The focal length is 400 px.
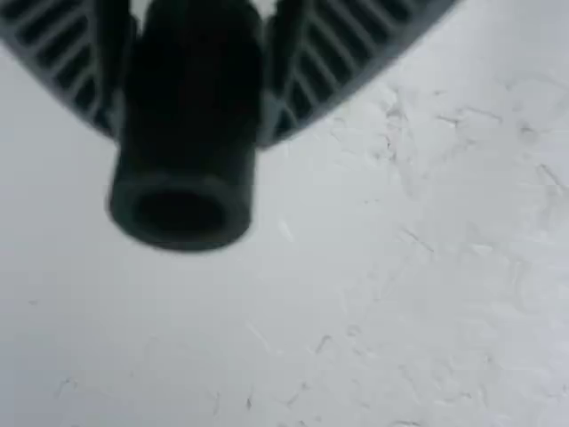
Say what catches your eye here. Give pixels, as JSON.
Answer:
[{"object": "black sleeve", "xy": [183, 178]}]

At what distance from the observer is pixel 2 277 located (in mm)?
241
